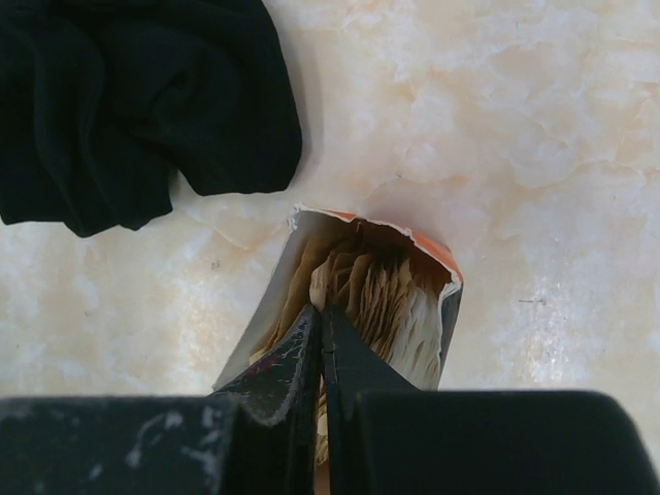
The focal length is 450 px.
Prompt: In which direction and by how much should the end effector translate sideways to align with the coffee filters at (384, 293)?
Response: right: 2.0 cm

